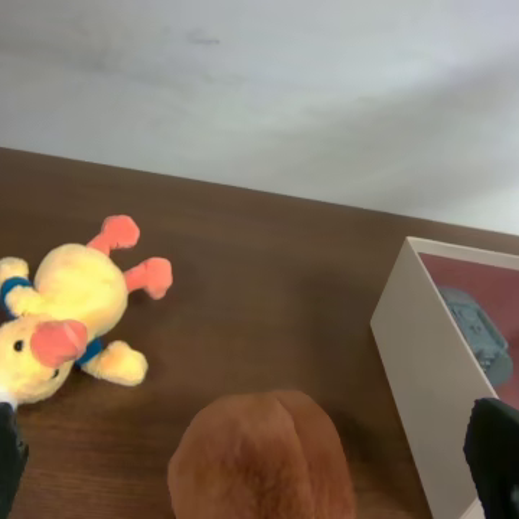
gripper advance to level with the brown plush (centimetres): 6.3
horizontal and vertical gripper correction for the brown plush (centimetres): right 0.4, down 8.5
